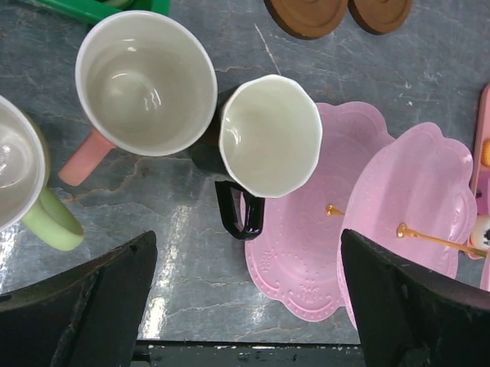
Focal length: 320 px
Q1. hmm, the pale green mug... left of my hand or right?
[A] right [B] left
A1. [B]

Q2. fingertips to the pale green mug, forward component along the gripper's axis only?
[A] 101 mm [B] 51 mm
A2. [A]

